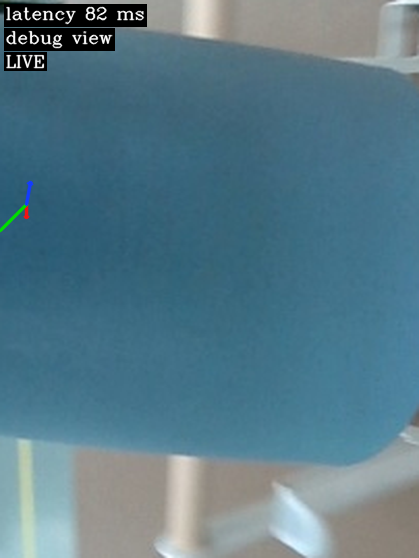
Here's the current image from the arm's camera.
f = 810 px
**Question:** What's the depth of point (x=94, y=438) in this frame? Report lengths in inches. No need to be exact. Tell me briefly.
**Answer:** Somewhere near 5 in.

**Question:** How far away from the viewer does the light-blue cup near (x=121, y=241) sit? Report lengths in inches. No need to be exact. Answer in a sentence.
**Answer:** It's 4 in away.

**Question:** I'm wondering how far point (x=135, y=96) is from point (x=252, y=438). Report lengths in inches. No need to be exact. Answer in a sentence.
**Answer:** The distance is about 2 in.

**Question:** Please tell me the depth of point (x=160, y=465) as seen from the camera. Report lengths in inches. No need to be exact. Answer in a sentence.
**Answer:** I'd estimate 27 in.

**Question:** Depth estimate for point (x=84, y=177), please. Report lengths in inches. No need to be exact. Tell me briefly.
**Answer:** Estimated at 4 in.

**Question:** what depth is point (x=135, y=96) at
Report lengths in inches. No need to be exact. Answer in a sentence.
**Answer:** Its depth is about 4 in.

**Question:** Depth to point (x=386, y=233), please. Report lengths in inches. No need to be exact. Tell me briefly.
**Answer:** 4 in or so.

